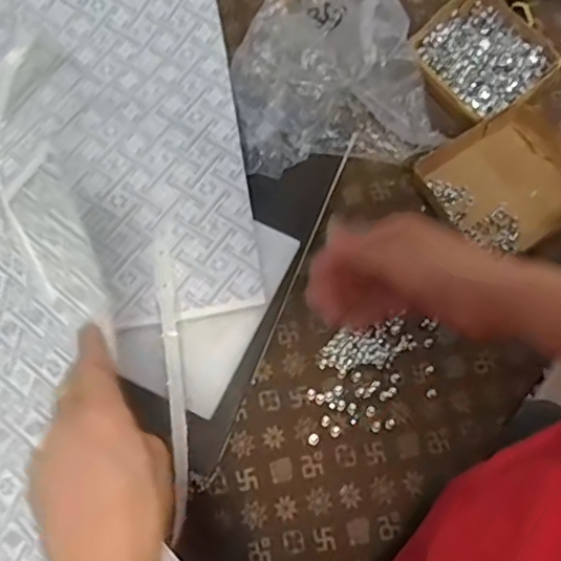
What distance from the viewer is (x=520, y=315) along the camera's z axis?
1.362ft

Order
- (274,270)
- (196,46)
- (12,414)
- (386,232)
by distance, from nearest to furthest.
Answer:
1. (386,232)
2. (12,414)
3. (274,270)
4. (196,46)

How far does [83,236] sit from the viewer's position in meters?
0.407

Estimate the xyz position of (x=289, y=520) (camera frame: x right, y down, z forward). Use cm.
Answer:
(1.0, 23.2, 59.7)

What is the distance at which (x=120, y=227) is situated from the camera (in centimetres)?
64.3

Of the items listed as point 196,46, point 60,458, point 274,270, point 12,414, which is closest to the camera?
point 60,458

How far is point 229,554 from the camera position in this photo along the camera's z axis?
0.592m

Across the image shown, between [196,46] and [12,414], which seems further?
[196,46]

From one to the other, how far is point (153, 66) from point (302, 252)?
0.894 ft

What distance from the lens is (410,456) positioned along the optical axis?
1.965 feet

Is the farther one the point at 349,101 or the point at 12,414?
the point at 349,101

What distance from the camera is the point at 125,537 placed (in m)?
0.327

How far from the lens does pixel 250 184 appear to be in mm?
653

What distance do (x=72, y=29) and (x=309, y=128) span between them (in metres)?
0.303

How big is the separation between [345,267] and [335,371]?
188mm

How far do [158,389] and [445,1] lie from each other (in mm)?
551

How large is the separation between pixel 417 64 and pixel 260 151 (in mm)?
196

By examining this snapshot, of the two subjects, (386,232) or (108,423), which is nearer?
(108,423)

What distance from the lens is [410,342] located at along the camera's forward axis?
62.6cm

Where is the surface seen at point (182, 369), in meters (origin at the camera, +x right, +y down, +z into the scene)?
(-0.094, 0.087, 0.607)

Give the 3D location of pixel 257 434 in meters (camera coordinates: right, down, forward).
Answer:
(-0.022, 0.154, 0.618)

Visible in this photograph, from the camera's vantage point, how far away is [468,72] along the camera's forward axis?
2.185 ft
